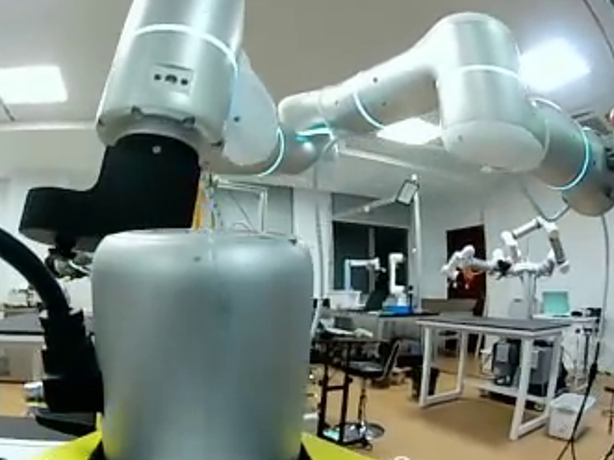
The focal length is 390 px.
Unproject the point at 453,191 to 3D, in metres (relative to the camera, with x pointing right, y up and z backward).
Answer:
(2.458, 0.691, -6.217)

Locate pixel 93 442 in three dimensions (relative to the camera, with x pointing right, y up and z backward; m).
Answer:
(-0.055, -0.056, -0.082)

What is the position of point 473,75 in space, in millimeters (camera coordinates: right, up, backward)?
(204, 184, -408)

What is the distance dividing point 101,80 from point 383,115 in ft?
9.585

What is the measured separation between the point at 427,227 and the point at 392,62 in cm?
622.3

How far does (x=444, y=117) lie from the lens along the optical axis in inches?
17.69

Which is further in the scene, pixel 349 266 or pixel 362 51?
pixel 349 266

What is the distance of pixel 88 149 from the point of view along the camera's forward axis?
383.2cm

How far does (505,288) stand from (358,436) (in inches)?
164.61

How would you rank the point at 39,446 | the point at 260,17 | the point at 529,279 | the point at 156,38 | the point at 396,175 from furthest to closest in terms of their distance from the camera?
the point at 396,175, the point at 529,279, the point at 260,17, the point at 39,446, the point at 156,38

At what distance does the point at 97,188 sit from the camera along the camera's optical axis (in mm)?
210

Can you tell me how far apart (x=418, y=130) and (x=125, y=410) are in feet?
14.121

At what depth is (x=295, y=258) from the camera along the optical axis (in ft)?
0.286

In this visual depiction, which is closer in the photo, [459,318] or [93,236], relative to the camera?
[93,236]

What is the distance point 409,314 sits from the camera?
4.060 meters

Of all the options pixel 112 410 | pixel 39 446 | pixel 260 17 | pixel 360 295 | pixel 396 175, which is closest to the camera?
pixel 112 410

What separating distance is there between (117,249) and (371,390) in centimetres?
395.8

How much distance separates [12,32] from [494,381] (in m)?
4.926

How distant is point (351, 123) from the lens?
0.651 m

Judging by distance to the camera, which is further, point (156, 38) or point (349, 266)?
point (349, 266)

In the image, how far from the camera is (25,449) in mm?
319

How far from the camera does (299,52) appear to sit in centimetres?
271.4

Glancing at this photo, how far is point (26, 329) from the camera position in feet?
4.498
